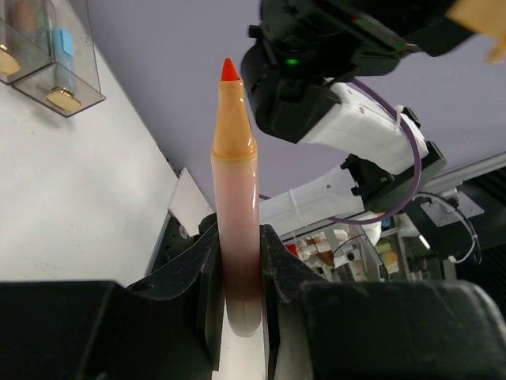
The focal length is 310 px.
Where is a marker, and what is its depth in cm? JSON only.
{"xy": [234, 154], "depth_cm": 9.0}
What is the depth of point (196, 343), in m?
0.06
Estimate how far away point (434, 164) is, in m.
0.36
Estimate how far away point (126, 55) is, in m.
0.64
